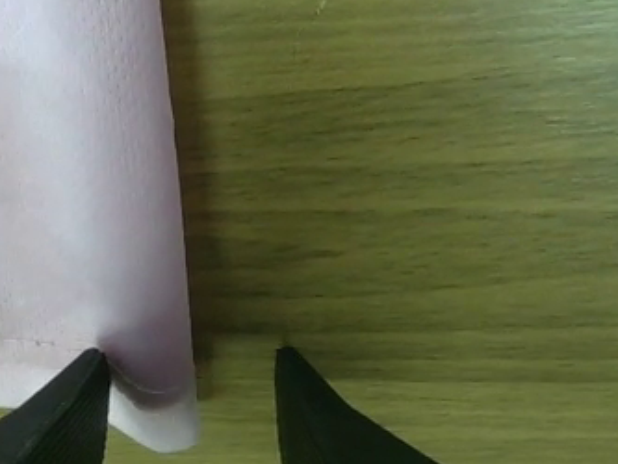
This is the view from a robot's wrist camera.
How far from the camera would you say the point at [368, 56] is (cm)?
11.0 cm.
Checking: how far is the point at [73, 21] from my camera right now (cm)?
10.4 cm.
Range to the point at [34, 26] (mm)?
105 mm.
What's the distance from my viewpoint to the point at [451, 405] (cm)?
15.2 cm.
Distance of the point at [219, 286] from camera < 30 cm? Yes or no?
Yes.
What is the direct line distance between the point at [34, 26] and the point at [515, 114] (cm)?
7.2 cm.
